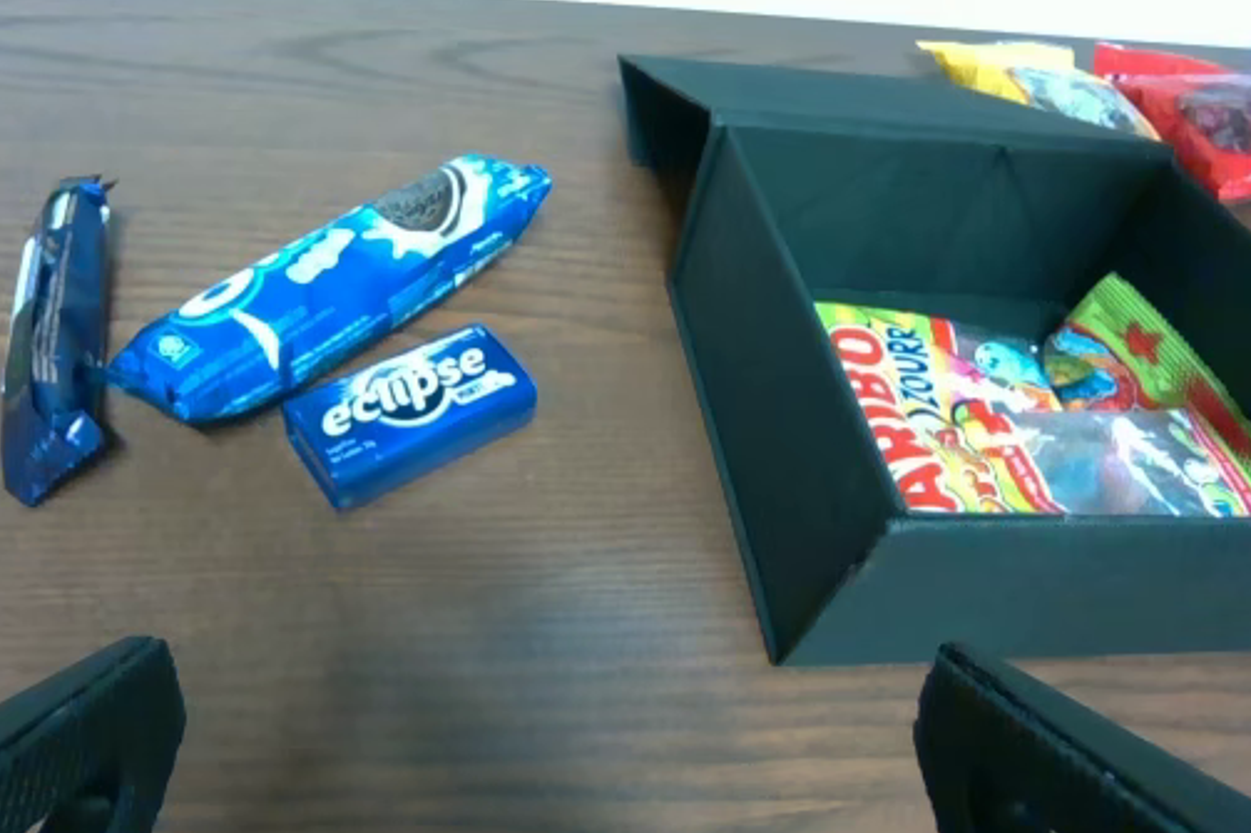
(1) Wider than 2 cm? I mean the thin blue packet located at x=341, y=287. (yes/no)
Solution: yes
